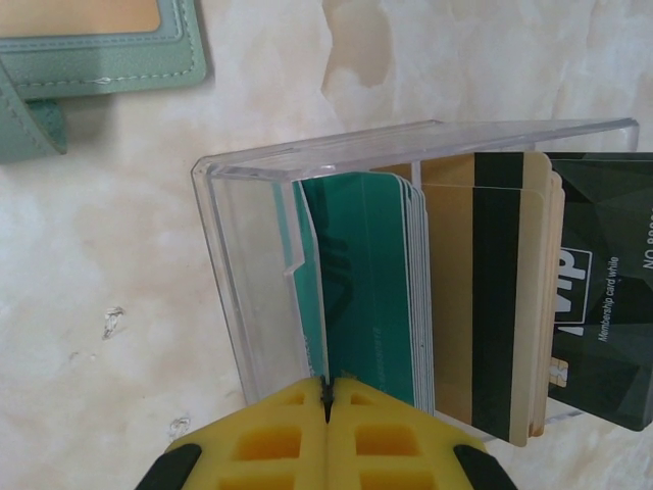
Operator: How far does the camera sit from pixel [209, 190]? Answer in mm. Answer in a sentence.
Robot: The z-distance from the camera to pixel [209, 190] is 133 millimetres.
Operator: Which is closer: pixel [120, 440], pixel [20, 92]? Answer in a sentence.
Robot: The nearer to the camera, of pixel [120, 440] and pixel [20, 92], is pixel [20, 92].
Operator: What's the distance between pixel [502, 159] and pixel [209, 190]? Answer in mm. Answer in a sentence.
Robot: The distance separating pixel [502, 159] and pixel [209, 190] is roughly 89 millimetres.
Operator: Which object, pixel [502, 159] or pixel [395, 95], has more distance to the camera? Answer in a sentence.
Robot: Between pixel [502, 159] and pixel [395, 95], the one lying at greater depth is pixel [395, 95].
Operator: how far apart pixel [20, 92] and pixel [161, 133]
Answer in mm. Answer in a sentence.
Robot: Taking depth into account, pixel [20, 92] and pixel [161, 133] are 35 millimetres apart.
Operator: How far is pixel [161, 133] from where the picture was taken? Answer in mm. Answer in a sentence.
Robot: The camera's distance to pixel [161, 133] comes out to 123 millimetres.
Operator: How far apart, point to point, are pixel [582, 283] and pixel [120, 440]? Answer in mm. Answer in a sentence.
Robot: The 3D distance between pixel [582, 283] and pixel [120, 440] comes to 167 millimetres.
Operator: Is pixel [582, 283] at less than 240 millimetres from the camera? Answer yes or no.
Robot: yes
